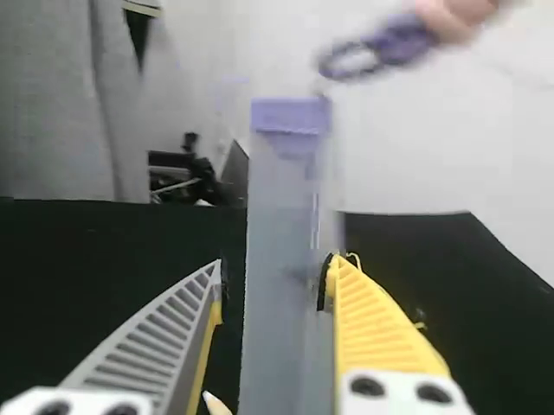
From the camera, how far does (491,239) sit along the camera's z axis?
0.56 metres

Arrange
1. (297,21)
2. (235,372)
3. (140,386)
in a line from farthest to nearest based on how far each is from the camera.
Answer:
(297,21), (235,372), (140,386)

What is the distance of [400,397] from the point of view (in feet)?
0.24

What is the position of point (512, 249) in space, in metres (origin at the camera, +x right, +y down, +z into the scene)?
(0.358, 0.069, 0.577)

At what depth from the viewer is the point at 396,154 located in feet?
2.36

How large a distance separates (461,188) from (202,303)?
2.007 ft

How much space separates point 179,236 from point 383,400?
307 mm

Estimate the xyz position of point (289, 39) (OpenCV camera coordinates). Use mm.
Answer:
(55, -394, 952)

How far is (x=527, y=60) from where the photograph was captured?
1.846ft

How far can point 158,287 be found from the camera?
1.049 ft

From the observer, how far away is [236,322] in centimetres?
32.7

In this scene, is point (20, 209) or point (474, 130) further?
point (474, 130)

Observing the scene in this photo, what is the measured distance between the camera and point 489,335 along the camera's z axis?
0.40 metres

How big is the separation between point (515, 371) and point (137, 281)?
362mm

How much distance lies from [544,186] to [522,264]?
4.48 inches

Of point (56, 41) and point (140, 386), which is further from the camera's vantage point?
point (56, 41)

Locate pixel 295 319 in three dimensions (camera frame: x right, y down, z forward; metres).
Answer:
(0.011, 0.043, 0.145)

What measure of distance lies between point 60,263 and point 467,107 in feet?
1.98

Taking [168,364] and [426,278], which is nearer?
[168,364]

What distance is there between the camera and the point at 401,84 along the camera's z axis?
2.351 ft

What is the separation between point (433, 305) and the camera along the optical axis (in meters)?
0.41

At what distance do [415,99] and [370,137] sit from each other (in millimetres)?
111

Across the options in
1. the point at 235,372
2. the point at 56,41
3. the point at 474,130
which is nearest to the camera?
the point at 235,372
